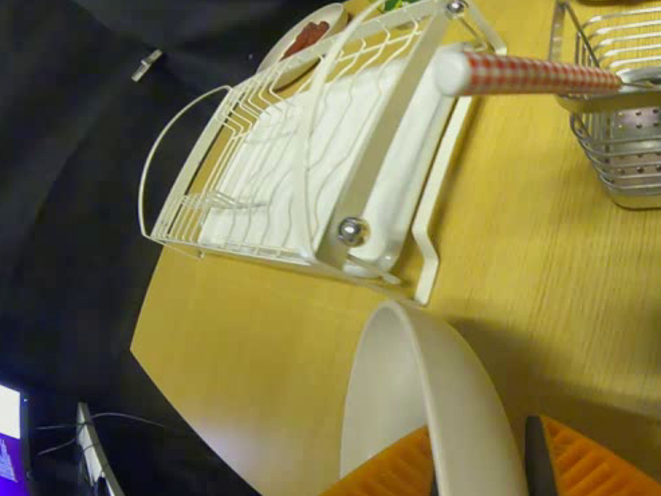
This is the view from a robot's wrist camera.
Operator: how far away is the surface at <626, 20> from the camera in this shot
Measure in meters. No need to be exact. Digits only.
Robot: 0.24
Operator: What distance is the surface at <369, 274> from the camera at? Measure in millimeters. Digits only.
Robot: 282
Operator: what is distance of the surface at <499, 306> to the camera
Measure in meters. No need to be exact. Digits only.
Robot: 0.23
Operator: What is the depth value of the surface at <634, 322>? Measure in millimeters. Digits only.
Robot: 168
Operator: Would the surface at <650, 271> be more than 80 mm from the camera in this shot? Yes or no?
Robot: yes
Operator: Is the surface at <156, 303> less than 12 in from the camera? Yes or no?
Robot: no
